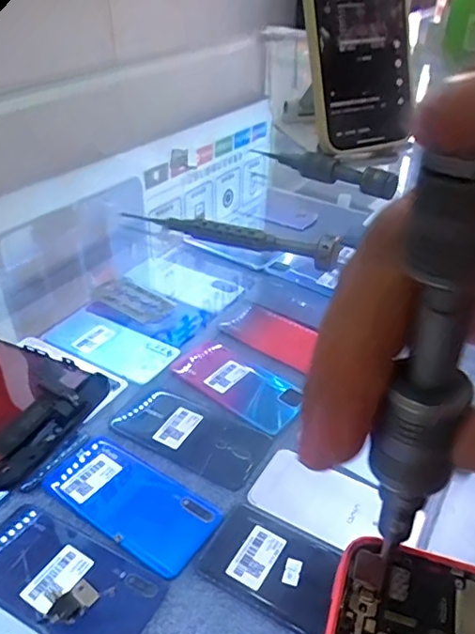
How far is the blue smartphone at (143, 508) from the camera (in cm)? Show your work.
Edge pixels: (69, 456), (197, 552)
Real size across the view ≈ 14.6 cm
Apparent size = √((197 − 69)² + (552 − 456)²) = 160 px
Focal length ≈ 520 px
Distance = focal length × real size / apparent size = 520 × 14.6 / 160 = 47.5 cm
